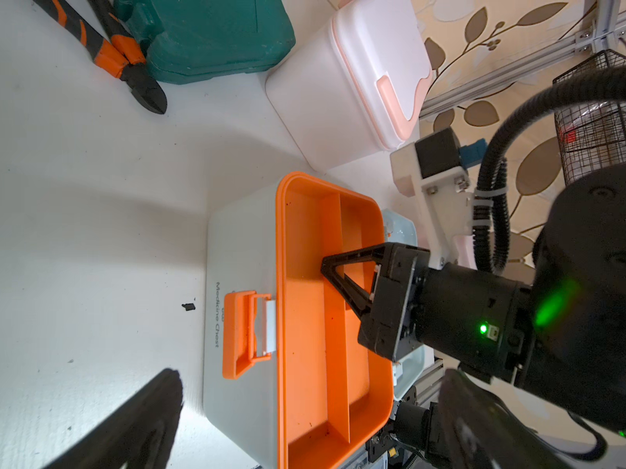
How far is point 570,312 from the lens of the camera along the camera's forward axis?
0.336 ft

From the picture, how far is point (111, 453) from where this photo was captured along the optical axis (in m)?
0.063

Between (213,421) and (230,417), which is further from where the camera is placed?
(213,421)

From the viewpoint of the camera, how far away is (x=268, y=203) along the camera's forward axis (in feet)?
0.638

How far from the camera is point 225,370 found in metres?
0.158

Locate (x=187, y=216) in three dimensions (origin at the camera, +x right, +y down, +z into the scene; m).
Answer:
(-0.129, -0.018, 0.267)

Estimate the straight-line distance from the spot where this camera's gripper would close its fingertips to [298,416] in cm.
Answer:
16.7

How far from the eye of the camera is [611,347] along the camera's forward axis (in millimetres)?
97

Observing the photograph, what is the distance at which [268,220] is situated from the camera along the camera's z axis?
192 millimetres

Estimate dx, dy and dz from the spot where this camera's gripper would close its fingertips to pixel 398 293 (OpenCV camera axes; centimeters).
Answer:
(5.7, -1.4, 7.8)

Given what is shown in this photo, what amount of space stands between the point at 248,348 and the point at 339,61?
275 millimetres

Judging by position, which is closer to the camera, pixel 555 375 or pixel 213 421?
pixel 555 375

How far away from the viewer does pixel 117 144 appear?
23.0 cm

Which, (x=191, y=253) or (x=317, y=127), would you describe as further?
(x=317, y=127)

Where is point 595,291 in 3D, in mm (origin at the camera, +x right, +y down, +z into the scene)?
(96, 18, 89)

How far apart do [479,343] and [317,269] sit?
143 millimetres

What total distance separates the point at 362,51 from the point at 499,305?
253 millimetres

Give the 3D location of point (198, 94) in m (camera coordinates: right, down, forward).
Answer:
(-0.129, -0.147, 0.290)

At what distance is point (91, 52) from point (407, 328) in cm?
32.4

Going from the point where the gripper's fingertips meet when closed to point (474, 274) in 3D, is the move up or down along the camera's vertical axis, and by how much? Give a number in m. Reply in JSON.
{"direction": "up", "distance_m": 0.026}

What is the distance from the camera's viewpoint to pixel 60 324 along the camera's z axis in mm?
192

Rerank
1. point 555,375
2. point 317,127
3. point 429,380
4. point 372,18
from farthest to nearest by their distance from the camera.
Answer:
point 429,380, point 317,127, point 372,18, point 555,375

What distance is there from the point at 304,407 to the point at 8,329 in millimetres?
222

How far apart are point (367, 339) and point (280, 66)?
0.320m

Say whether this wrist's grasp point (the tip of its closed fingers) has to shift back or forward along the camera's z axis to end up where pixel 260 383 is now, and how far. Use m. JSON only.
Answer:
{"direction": "forward", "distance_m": 0.087}

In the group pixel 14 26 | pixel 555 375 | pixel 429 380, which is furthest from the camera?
pixel 429 380

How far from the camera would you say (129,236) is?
0.229 metres
